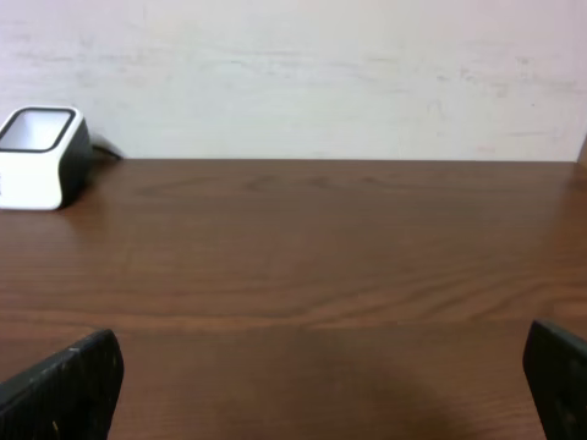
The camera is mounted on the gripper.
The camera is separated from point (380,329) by 12.4 in.
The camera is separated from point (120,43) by 20.3 in.
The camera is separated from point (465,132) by 23.4 in.
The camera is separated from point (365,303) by 13.4 in.
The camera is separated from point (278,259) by 15.4 in.
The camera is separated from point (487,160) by 24.4 in.
